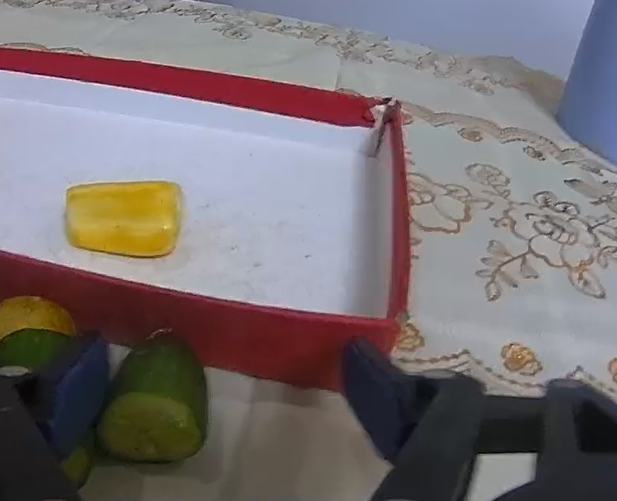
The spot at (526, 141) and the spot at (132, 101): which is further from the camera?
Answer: The spot at (526, 141).
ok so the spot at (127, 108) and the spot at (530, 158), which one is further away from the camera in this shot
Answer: The spot at (530, 158).
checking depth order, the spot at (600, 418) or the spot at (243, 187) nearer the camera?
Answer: The spot at (600, 418).
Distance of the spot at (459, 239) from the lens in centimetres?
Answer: 29.6 cm.
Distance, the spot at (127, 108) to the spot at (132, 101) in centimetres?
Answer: 0.6 cm.
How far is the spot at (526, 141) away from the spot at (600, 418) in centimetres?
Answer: 39.0 cm.
